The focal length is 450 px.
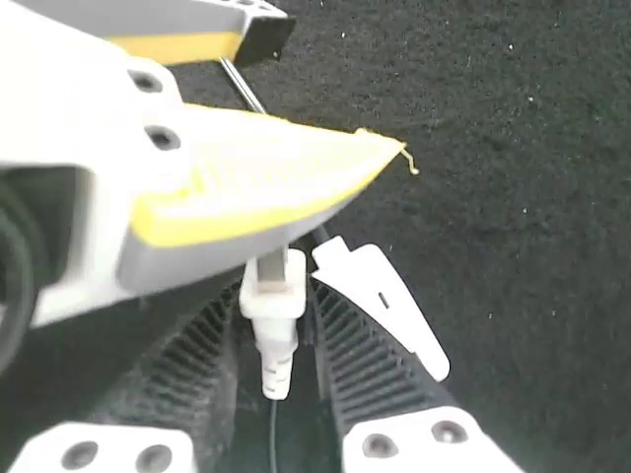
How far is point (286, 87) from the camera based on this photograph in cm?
17.2

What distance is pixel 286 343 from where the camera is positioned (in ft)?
0.389

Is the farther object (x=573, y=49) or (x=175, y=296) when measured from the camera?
(x=573, y=49)

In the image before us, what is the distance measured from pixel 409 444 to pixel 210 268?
0.144 feet

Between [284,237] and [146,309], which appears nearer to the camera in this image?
[284,237]

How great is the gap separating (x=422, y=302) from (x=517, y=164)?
0.214 feet

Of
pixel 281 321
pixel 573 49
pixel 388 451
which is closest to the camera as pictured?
pixel 388 451

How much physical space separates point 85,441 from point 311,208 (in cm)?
5.3

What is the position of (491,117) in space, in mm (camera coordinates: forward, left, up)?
(175, -71, 44)

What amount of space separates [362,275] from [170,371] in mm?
76

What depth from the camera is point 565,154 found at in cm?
17.4

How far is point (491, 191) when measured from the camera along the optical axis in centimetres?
17.0

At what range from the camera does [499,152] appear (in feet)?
0.567

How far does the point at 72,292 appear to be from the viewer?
73 millimetres

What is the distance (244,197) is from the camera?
0.228 ft

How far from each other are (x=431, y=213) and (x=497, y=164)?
3.3 centimetres

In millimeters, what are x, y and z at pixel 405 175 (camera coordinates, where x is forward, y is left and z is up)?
(170, -36, 20)

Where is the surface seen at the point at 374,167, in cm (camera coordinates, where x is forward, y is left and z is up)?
(9.5, -1.4, 1.3)

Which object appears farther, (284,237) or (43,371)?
(43,371)

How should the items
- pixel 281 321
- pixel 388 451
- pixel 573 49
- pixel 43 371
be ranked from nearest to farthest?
pixel 388 451 → pixel 281 321 → pixel 43 371 → pixel 573 49

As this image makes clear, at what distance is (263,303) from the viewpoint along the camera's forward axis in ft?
0.361

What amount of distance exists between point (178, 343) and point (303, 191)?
0.045m

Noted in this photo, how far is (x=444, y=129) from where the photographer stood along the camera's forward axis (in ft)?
0.568
